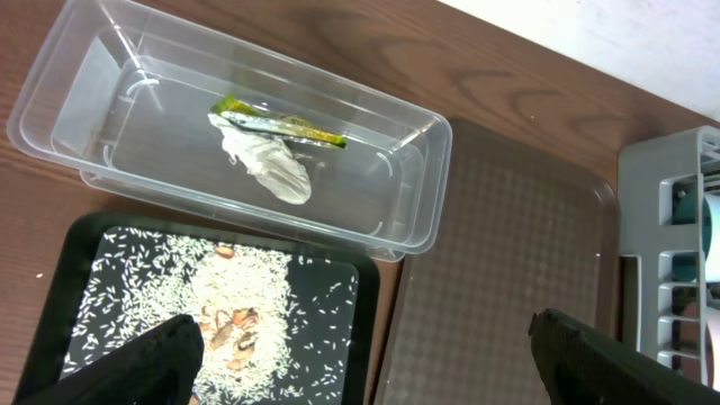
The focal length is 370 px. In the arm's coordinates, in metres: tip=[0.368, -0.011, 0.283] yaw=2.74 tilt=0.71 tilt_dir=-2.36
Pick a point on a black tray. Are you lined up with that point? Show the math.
Black tray: pixel (48, 349)
Going straight down, the gripper lands at: (270, 288)
Error right in the picture ≈ -0.176 m
Error up in the picture ≈ -0.049 m
Picture right, in the arm's axes = (cos(yaw), sin(yaw)) = (cos(2.74), sin(2.74)) = (-0.920, 0.391)
Picture up, in the arm's axes = (-sin(yaw), cos(yaw)) = (-0.391, -0.920)
Move = error right × picture right + error up × picture up = -0.176 × (-0.920, 0.391) + (-0.049) × (-0.391, -0.920) = (0.181, -0.024) m
Target = tip + move = (0.368, -0.011) + (0.181, -0.024) = (0.549, -0.035) m
Distance to move = √(0.181² + (-0.024)²) = 0.183 m
Lined up (within 0.02 m)? 0.183 ≥ 0.02, so no
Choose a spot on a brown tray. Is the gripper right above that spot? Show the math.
Brown tray: pixel (521, 259)
Going straight down, the gripper lands at: (270, 288)
Error right in the picture ≈ 0.304 m
Error up in the picture ≈ 0.034 m
Picture right, in the arm's axes = (cos(yaw), sin(yaw)) = (cos(2.74), sin(2.74)) = (-0.920, 0.391)
Picture up, in the arm's axes = (-sin(yaw), cos(yaw)) = (-0.391, -0.920)
Move = error right × picture right + error up × picture up = 0.304 × (-0.920, 0.391) + 0.034 × (-0.391, -0.920) = (-0.293, 0.088) m
Target = tip + move = (0.368, -0.011) + (-0.293, 0.088) = (0.075, 0.077) m
Distance to move = √((-0.293)² + 0.088²) = 0.306 m
Lined up (within 0.02 m)? 0.306 ≥ 0.02, so no
